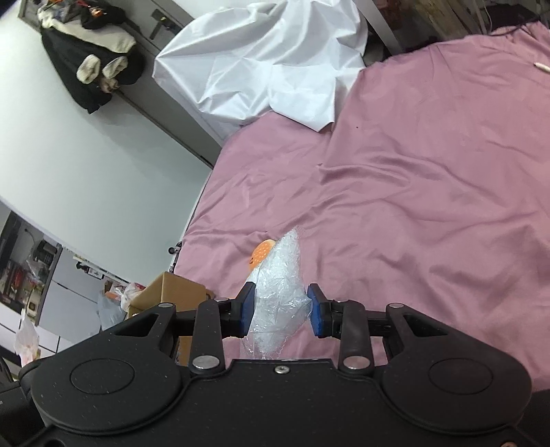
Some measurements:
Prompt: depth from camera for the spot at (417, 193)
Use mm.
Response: 239 mm

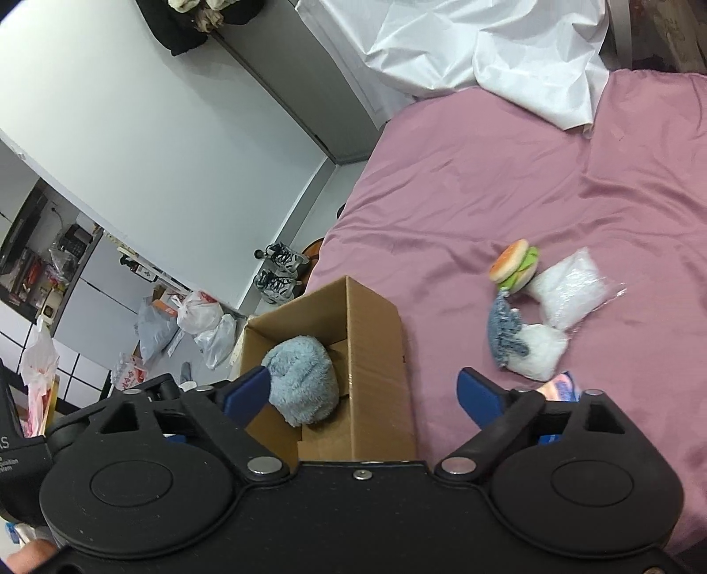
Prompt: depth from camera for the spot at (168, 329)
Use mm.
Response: 1739 mm

